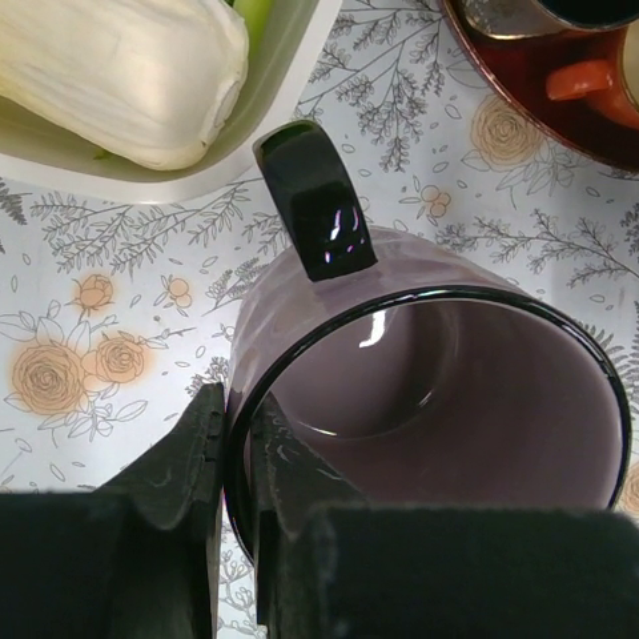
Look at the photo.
If a loop walks image rows from top to bottom, which of the mauve mug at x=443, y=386 or the black handle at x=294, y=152 does it hit last? -> the mauve mug
Should the camera swing left or right to bring the mauve mug toward the centre of the view? -> right
With image rows numbered from the top starting at zero, is the row number of the black handle smaller than that of the mauve mug? -> yes
For an observer way out past the black handle and the mauve mug, facing the camera, which would be the foreground object, the mauve mug or the black handle? -> the mauve mug
If this photo is mirrored horizontally, which side of the black handle will the mauve mug be on, left or right? -> left
A rope from the camera is just long enough to reach the mauve mug. Would it reach the black handle too? -> yes
